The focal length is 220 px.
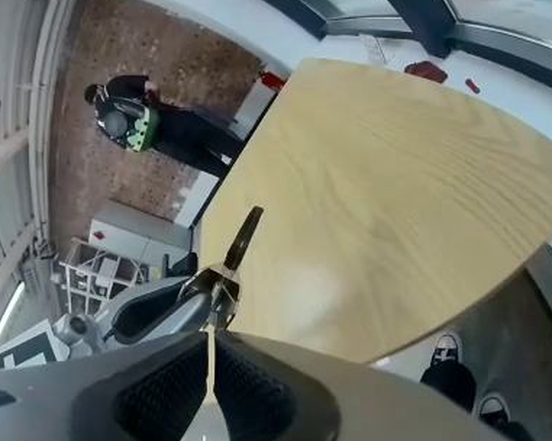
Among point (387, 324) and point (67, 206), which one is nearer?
point (387, 324)

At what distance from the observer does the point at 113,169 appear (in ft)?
7.921

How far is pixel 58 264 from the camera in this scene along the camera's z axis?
2.995 m

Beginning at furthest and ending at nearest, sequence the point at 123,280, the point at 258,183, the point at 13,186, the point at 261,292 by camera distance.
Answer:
1. the point at 123,280
2. the point at 13,186
3. the point at 258,183
4. the point at 261,292

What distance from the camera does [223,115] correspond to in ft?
7.897

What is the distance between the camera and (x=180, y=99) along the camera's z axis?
2153mm

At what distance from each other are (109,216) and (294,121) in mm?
3091

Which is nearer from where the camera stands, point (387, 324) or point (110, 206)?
point (387, 324)

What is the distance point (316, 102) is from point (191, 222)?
3.245m

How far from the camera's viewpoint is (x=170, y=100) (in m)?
2.130

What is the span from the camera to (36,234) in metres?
2.214

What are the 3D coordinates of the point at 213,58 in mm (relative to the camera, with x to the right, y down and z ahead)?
(-573, -1761, 1990)

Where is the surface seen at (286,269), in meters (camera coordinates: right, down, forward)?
(0.017, 0.073, 0.334)

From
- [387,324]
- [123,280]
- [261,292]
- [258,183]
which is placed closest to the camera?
[387,324]

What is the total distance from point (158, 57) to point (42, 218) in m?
3.080

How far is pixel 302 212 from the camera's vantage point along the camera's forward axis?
35.2 centimetres

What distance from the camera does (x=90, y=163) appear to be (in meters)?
2.248

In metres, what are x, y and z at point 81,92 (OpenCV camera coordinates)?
(-2.162, -1.573, 1.681)

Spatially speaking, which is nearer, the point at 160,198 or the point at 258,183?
the point at 258,183

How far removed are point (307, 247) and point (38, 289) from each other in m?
5.725

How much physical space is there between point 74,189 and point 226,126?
2515 millimetres

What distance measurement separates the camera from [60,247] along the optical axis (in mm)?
2914

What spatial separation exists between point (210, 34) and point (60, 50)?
5.618 feet
